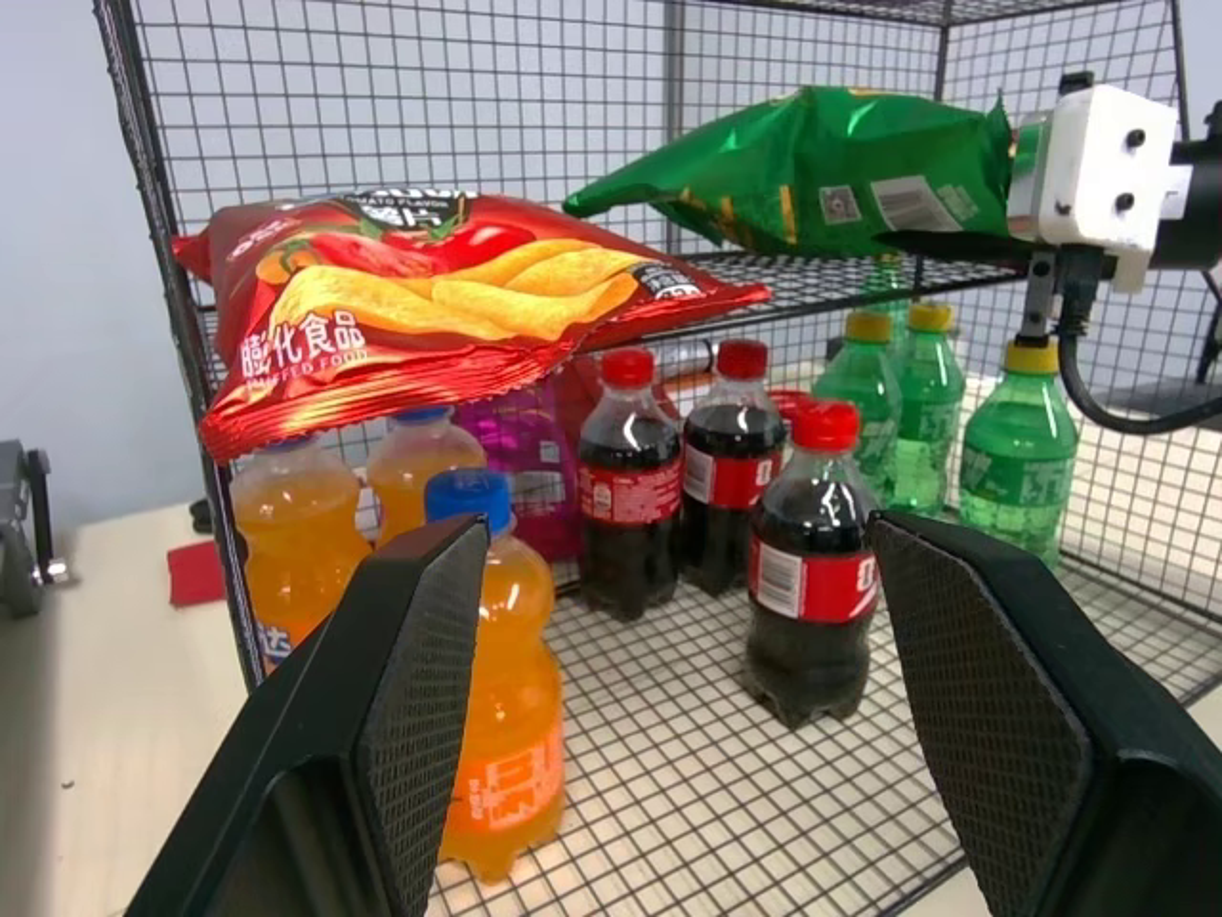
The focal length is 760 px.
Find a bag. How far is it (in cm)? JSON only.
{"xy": [820, 163], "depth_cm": 30.5}
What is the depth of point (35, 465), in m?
0.513
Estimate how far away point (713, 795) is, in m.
0.320
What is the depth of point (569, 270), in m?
0.217
